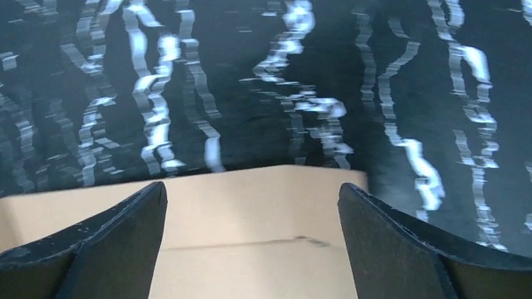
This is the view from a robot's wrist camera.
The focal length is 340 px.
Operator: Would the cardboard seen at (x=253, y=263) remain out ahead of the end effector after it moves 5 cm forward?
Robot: No.
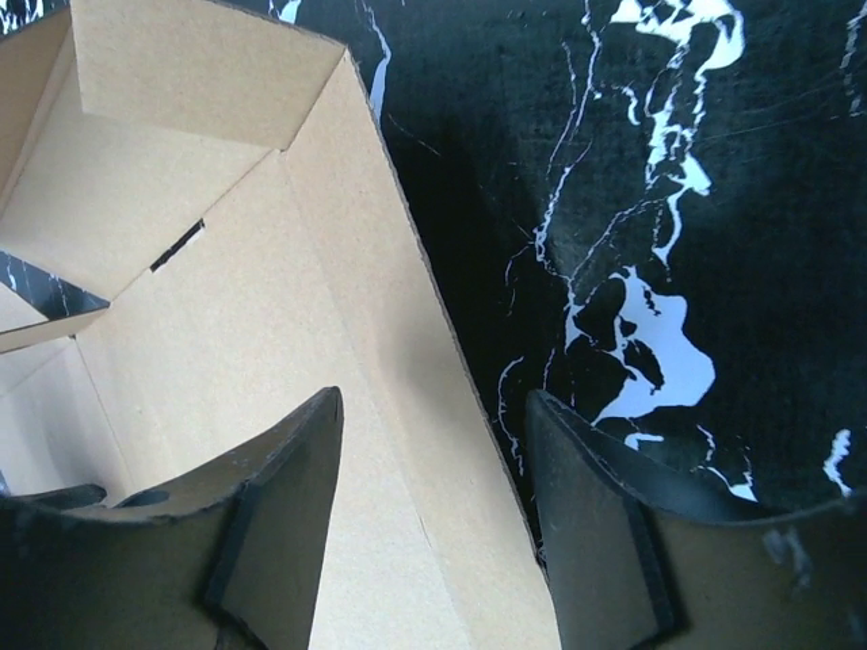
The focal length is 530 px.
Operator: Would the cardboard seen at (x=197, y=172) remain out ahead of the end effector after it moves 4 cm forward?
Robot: Yes.
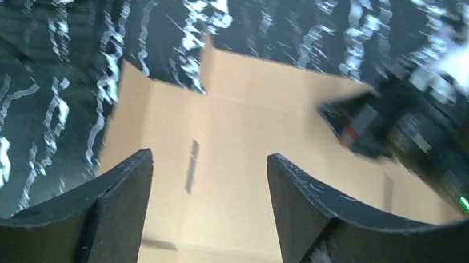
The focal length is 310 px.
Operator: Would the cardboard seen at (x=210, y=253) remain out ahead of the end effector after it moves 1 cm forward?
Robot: Yes.
